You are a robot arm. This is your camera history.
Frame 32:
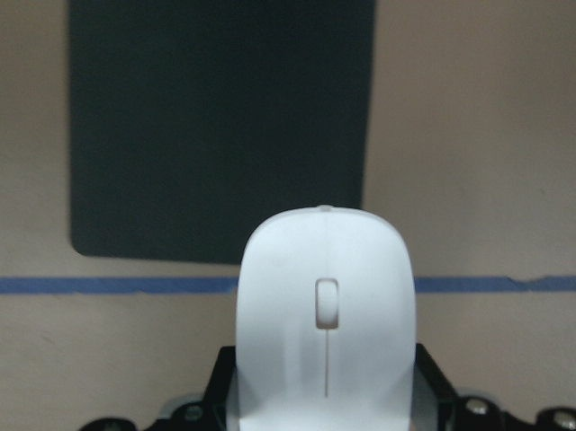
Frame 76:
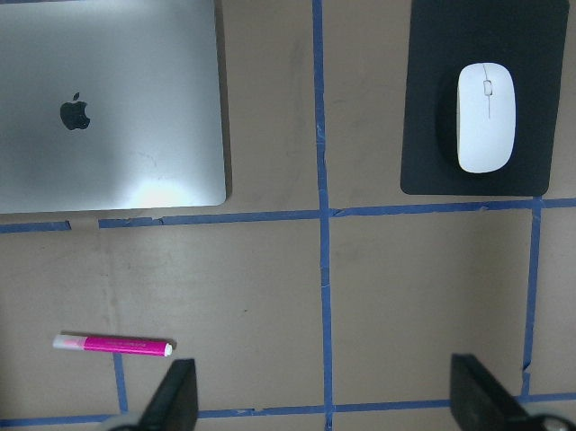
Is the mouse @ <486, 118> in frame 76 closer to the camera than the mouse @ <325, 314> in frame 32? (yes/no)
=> no
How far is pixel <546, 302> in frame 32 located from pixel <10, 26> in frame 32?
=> 13.5 inches
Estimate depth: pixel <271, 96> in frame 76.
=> 17.5 inches
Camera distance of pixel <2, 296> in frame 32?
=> 9.3 inches
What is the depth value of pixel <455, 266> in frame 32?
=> 9.8 inches
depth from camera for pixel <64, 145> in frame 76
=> 17.4 inches
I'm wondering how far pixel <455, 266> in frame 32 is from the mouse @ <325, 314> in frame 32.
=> 5.6 inches
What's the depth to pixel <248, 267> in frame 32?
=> 5.5 inches
